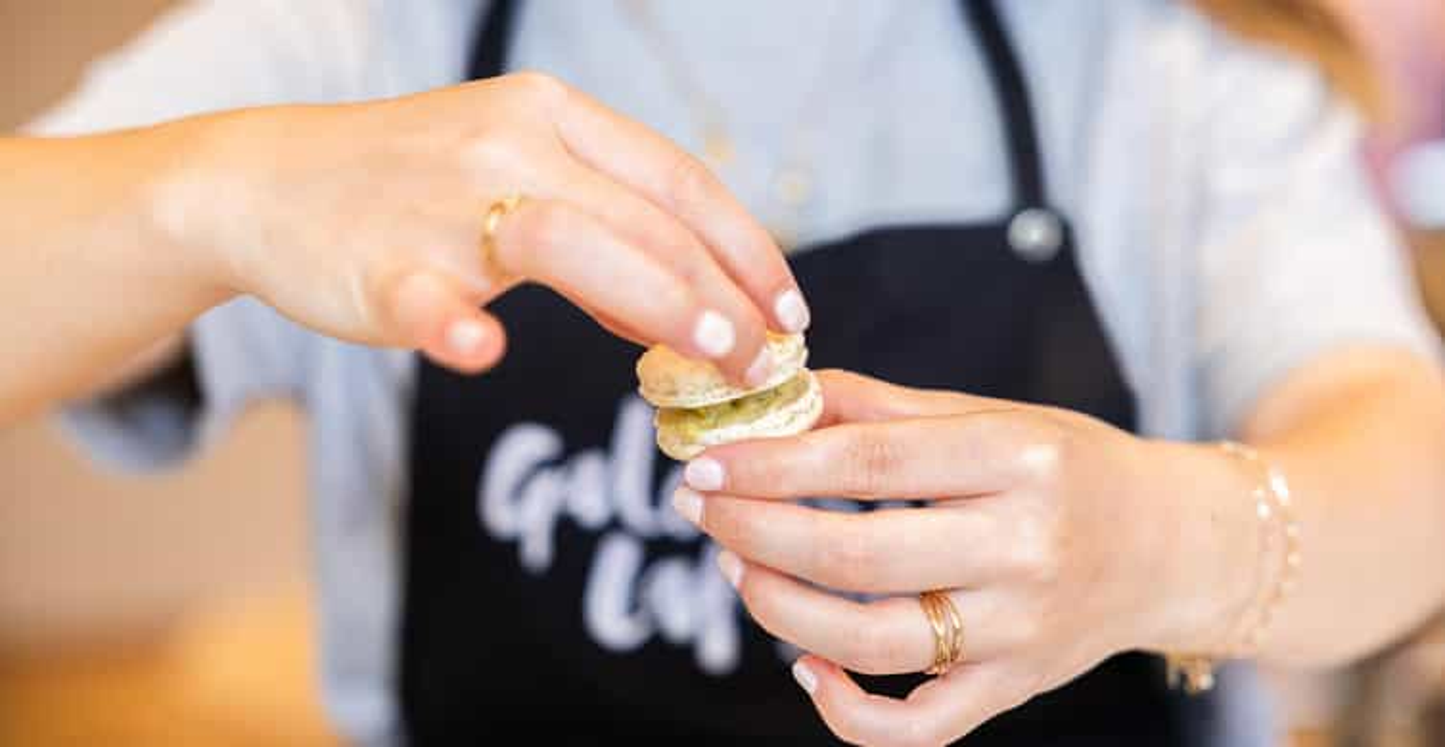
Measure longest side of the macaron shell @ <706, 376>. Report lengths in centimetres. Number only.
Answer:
4.1
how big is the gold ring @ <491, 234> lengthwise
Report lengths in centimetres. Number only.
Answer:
1.8
